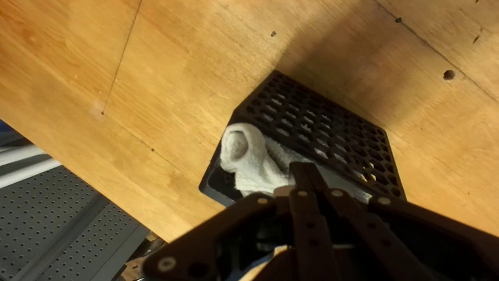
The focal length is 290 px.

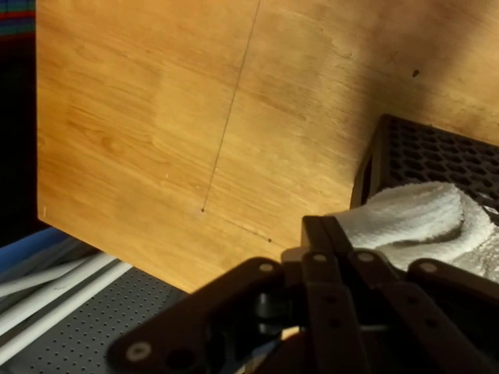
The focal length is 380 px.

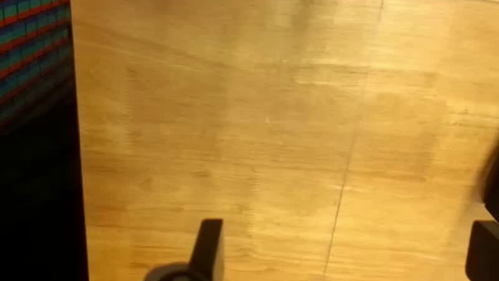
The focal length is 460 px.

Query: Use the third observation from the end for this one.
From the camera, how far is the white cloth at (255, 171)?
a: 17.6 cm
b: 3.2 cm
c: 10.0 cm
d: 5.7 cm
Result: a
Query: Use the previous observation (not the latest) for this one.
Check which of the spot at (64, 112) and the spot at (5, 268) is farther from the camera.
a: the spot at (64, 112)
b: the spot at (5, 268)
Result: b
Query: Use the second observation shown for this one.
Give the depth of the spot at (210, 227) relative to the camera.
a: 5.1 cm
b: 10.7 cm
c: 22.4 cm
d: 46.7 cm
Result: d
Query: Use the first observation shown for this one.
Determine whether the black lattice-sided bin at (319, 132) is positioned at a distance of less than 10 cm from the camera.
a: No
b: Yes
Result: a
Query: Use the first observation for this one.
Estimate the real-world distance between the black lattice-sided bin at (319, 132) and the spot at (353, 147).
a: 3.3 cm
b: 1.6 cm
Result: a
